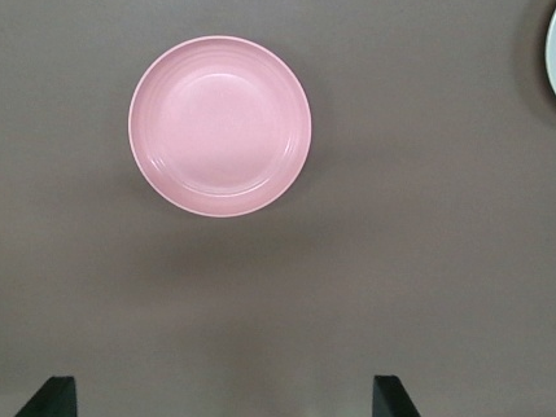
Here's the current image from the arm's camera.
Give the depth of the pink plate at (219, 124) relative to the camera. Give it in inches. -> Somewhere near 22.1 in.
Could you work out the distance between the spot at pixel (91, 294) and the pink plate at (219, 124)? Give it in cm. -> Roughly 26.6 cm in a straight line.
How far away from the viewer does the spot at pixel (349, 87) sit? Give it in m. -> It's about 0.562 m away.
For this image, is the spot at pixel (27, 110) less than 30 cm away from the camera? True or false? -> false
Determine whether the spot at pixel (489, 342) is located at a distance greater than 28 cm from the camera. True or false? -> true
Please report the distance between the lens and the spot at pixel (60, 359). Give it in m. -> 0.640 m from the camera.
